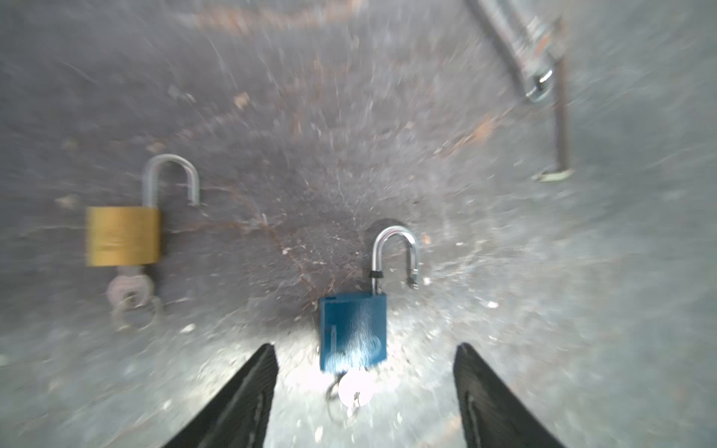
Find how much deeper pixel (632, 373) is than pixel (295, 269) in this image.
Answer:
approximately 6.6 cm
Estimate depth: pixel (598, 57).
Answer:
approximately 20.4 cm
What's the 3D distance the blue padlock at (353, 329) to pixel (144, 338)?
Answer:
approximately 10.1 cm
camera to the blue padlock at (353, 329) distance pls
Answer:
approximately 13.4 cm
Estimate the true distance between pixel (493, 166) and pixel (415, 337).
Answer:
approximately 12.0 cm
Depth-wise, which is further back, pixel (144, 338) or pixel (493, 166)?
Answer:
pixel (493, 166)
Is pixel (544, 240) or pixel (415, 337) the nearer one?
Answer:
pixel (415, 337)
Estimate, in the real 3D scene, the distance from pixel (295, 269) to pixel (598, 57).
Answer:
approximately 28.1 cm
